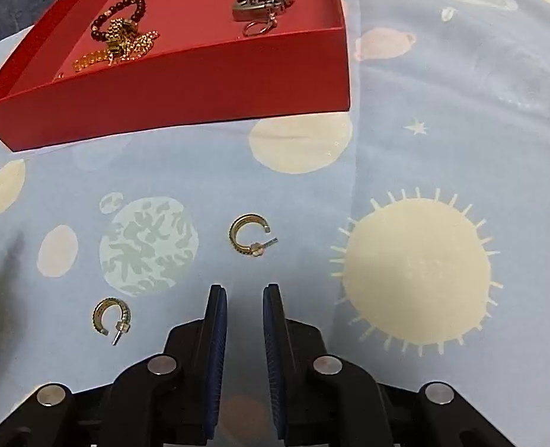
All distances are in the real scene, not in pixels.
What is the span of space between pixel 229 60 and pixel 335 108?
5.7 cm

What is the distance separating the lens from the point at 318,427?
69 millimetres

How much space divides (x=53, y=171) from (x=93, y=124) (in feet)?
0.135

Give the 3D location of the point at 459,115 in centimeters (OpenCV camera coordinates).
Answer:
(9.4, -5.2, 16.1)

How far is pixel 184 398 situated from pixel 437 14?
0.249 meters

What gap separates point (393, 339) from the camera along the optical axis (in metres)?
0.123

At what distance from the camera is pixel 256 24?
0.229 metres

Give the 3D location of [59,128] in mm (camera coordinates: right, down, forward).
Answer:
(-134, -58, 194)

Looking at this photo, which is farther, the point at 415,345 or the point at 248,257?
the point at 248,257

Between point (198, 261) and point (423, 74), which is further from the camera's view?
point (423, 74)

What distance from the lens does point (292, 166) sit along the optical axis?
6.51 inches

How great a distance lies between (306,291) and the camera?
0.138 m

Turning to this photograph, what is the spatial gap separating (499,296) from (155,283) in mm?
141

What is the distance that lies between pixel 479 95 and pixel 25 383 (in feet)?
0.893

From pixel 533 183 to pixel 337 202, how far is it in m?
0.095

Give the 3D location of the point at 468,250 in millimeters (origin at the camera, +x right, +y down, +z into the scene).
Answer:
(78, 12, 132)

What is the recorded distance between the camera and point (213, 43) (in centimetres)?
14.2

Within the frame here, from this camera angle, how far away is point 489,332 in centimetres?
11.5

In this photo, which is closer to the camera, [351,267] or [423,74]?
[351,267]

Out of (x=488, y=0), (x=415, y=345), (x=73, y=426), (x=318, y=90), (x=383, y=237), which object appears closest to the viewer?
(x=73, y=426)

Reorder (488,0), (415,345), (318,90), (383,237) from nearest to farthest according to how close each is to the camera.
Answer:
(415,345) < (383,237) < (318,90) < (488,0)

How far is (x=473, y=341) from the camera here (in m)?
0.116

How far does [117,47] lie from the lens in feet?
0.784
